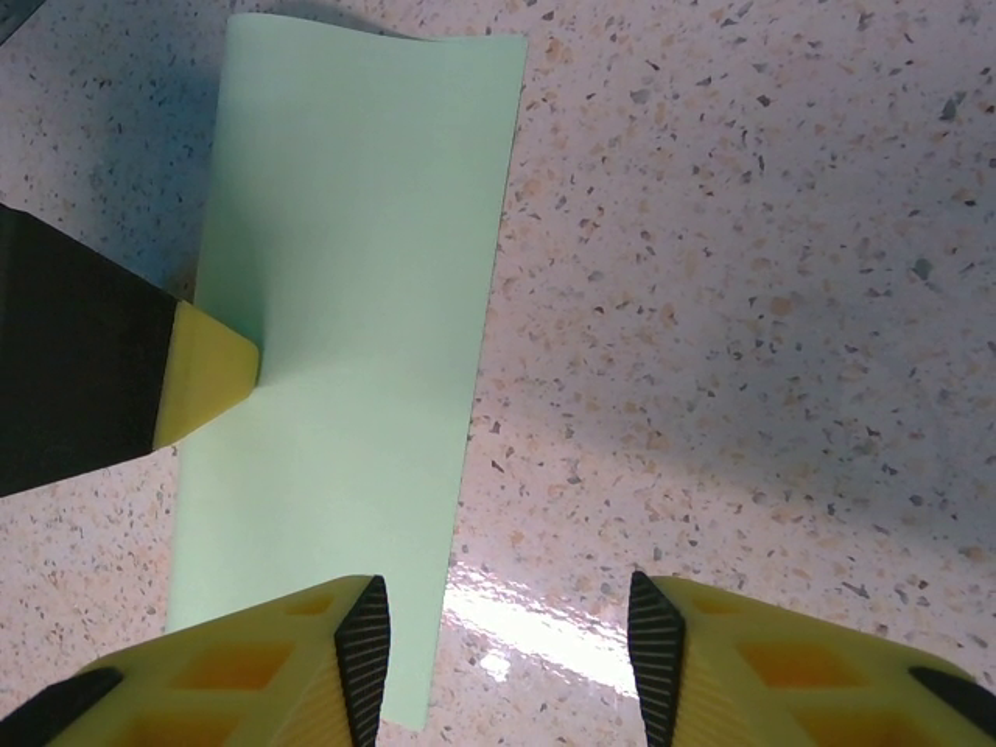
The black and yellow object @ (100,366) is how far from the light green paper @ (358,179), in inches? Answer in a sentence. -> Measured in 3D, the distance from the light green paper @ (358,179) to the black and yellow object @ (100,366) is 3.3 inches.
